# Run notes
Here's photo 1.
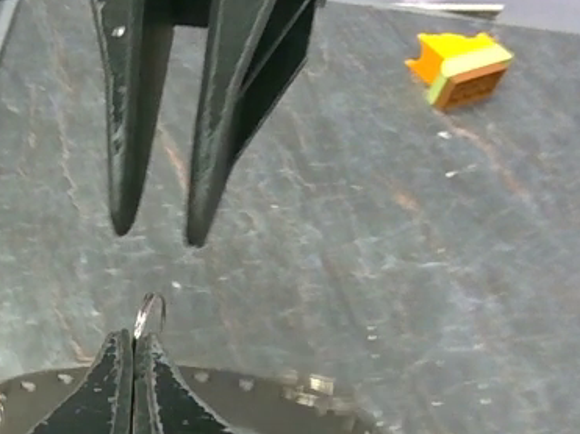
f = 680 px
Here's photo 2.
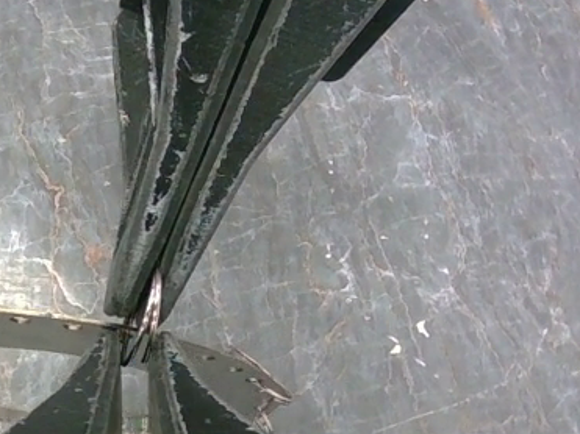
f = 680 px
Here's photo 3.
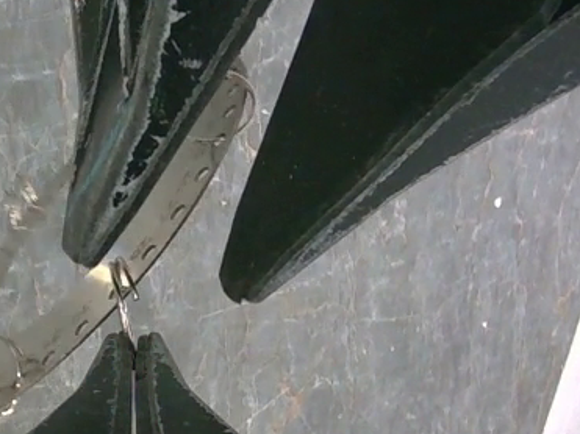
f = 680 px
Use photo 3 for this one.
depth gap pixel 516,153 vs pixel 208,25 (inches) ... 18.2
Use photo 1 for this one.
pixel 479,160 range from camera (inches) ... 23.8
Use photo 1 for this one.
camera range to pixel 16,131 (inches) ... 19.6
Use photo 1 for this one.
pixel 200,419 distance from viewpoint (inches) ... 3.7
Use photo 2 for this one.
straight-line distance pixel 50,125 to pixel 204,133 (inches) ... 12.5
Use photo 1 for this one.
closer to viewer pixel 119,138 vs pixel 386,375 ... pixel 119,138
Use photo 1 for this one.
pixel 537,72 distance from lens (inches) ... 28.1
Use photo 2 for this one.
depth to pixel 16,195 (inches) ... 15.1
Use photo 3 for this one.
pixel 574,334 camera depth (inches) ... 25.5
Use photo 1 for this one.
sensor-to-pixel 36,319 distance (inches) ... 15.7
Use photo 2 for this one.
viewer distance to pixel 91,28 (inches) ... 17.6
